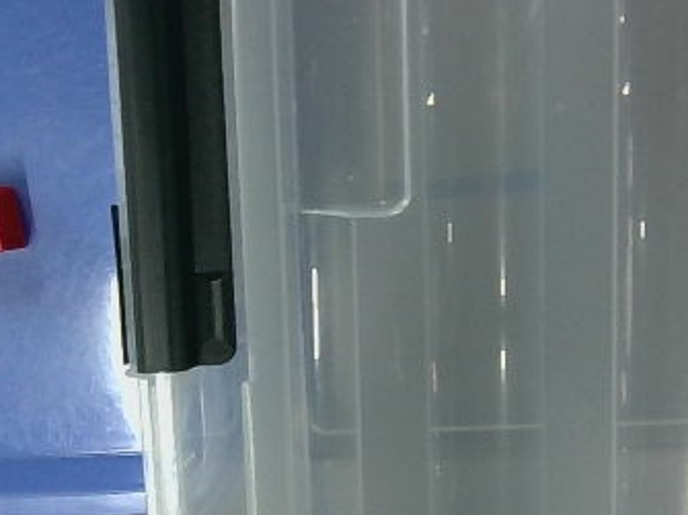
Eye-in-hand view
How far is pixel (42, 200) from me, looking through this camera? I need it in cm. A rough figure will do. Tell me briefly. Depth: 48 cm.
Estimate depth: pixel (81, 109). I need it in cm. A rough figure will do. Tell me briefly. 48 cm, roughly.
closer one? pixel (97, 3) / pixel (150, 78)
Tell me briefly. Closer: pixel (150, 78)
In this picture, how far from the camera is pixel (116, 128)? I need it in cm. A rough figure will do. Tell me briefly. I'd say 32 cm.
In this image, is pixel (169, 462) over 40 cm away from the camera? no
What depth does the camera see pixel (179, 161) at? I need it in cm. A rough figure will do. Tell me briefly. It's 31 cm away.
